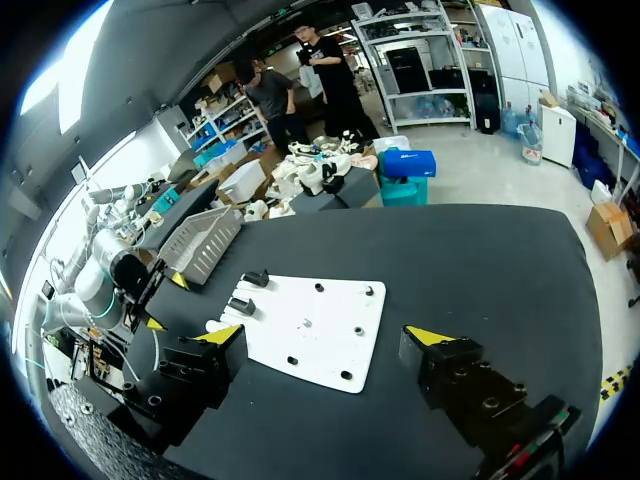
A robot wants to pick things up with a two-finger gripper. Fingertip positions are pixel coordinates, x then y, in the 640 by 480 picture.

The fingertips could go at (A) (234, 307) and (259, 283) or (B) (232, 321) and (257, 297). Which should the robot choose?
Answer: B

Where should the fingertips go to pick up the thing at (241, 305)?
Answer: [[242, 324], [249, 294]]

